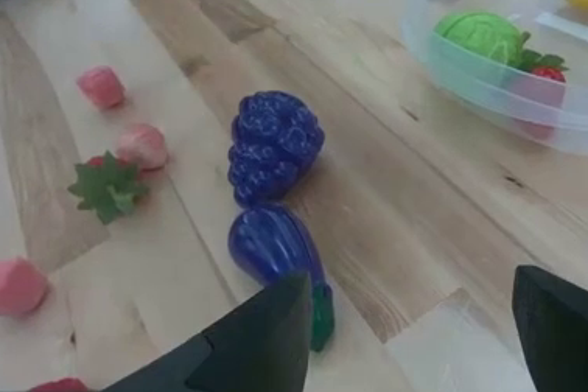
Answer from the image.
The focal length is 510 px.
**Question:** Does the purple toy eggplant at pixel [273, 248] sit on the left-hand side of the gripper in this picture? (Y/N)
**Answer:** Y

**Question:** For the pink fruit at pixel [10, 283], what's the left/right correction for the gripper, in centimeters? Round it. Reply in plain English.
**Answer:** Laterally, the pink fruit at pixel [10, 283] lies away from the gripper tips by 19 cm left.

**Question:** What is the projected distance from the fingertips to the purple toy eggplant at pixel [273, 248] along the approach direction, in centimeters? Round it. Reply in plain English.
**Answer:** Along where the gripper points, the separation between its tips and the purple toy eggplant at pixel [273, 248] is 11 cm.

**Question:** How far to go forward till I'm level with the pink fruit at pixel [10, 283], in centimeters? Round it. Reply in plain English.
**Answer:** For the fingertips to be even with the pink fruit at pixel [10, 283], the arm must advance 12 cm.

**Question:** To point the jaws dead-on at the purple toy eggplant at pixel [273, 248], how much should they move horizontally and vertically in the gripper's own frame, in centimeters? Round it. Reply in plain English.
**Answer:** Aligning the claw with the purple toy eggplant at pixel [273, 248] in the gripper frame takes 5 cm left and 4 cm down.

